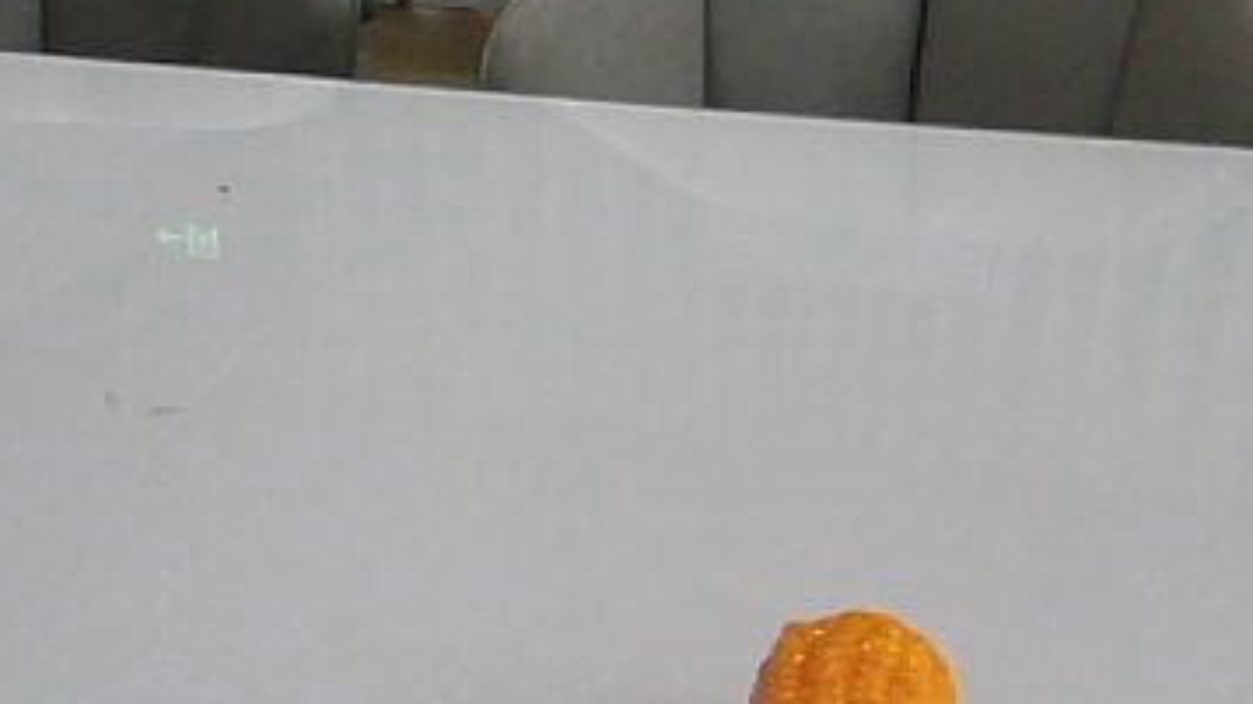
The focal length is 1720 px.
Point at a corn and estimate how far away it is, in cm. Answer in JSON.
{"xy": [855, 688], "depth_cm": 37.3}
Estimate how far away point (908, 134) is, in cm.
87.0
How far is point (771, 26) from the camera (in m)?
1.043
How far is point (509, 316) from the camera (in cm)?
65.0
